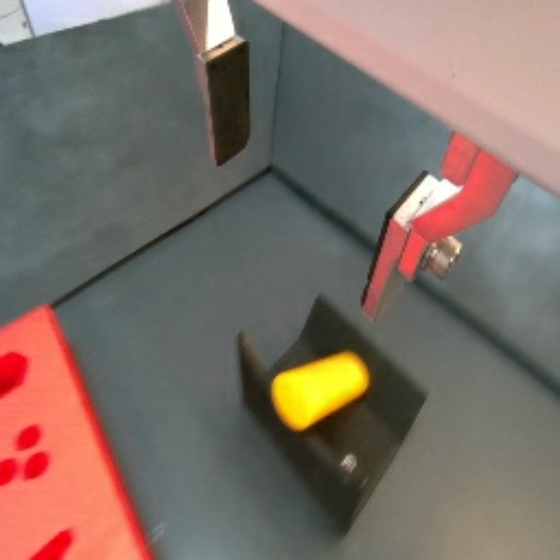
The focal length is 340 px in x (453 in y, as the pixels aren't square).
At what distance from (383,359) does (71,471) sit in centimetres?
25.0

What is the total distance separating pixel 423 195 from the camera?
10.7 cm

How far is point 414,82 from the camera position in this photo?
2.66 inches

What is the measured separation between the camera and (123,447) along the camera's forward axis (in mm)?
294

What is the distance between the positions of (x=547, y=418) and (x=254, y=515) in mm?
273

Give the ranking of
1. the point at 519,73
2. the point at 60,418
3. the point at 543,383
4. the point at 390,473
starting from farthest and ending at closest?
1. the point at 543,383
2. the point at 390,473
3. the point at 60,418
4. the point at 519,73

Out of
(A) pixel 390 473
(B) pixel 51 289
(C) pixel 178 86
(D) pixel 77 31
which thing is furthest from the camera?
(C) pixel 178 86

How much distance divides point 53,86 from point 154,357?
10.22 inches

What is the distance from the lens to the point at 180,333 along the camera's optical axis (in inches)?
14.22

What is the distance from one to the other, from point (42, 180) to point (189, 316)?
19.7 centimetres

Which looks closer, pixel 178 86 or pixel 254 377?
pixel 254 377

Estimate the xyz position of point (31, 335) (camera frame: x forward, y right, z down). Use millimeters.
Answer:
(295, -210, 35)

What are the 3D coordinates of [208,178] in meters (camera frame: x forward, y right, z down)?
(0.472, -0.089, -0.108)

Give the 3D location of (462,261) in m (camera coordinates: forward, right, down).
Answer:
(0.375, 0.208, -0.017)

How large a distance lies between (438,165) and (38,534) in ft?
1.468

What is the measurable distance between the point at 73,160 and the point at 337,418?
1.170ft

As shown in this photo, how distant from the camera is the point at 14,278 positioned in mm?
356

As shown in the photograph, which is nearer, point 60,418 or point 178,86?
point 60,418

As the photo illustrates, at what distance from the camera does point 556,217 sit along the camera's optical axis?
0.337 m

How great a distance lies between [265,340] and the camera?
1.175ft

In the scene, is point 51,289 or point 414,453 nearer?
point 414,453

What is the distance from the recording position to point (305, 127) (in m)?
0.500

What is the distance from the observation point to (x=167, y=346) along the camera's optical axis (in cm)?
35.2
